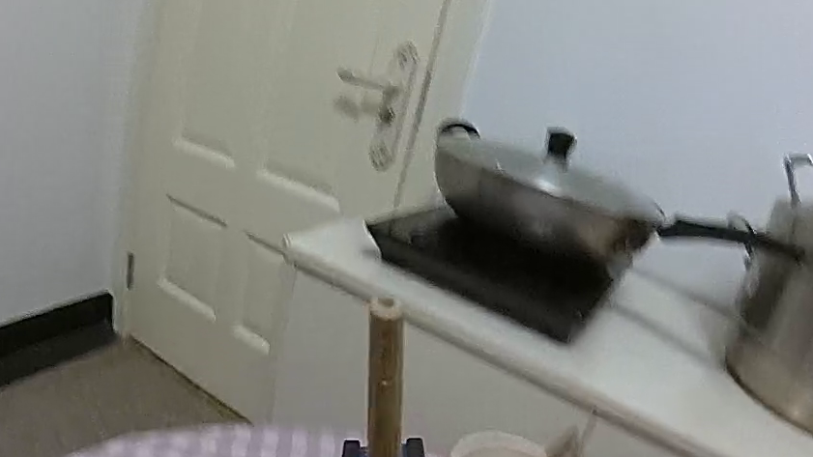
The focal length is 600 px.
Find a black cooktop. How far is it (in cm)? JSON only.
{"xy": [495, 278], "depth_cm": 64.7}
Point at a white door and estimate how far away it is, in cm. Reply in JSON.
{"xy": [320, 32], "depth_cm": 116.6}
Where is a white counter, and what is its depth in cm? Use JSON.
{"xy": [650, 349], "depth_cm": 67.7}
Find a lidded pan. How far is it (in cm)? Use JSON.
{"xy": [542, 194], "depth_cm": 63.5}
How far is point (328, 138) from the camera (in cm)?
122.8
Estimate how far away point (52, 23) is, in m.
1.226
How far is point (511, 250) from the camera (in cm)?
73.9
